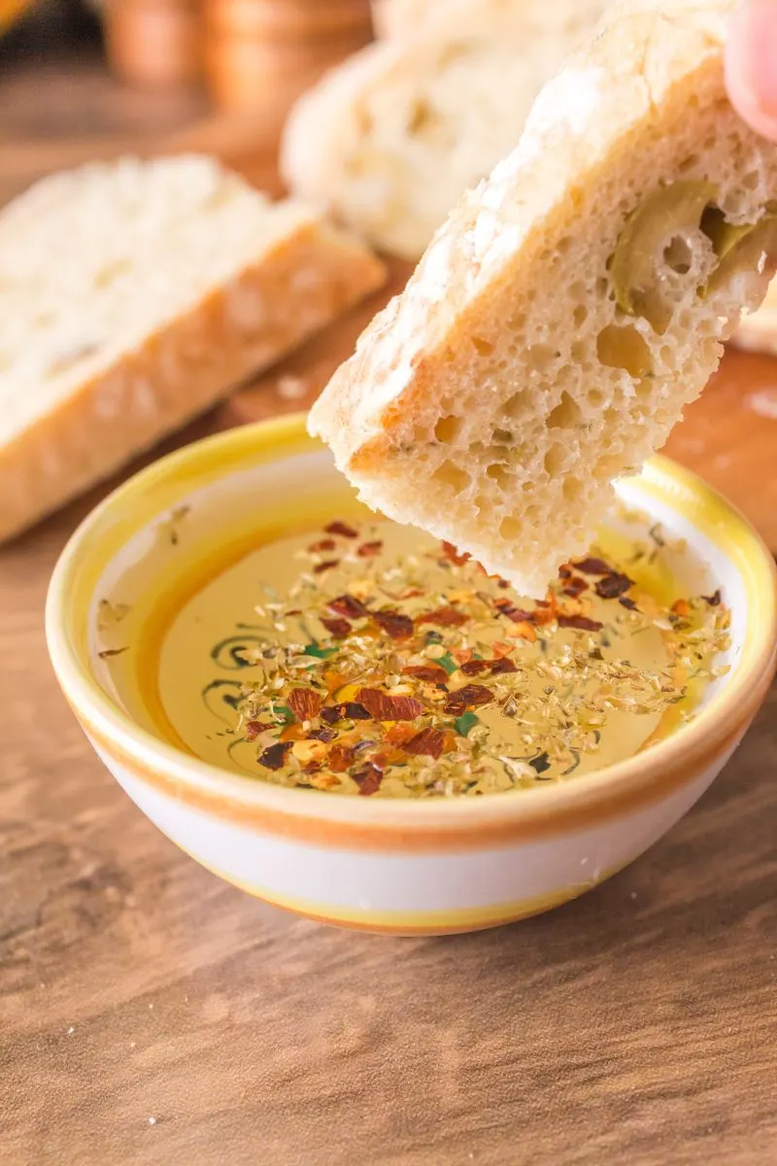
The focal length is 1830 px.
**I want to know how far the olive slice @ (654,246) is from the camera. (Unit: meters)**
approx. 0.244 m

**What's the camera depth reading for point (488,368)? (Unit: meters)**
approx. 0.251 m

**Point (410,351) is less than 0.1 m from camera, true? True or false?**
false

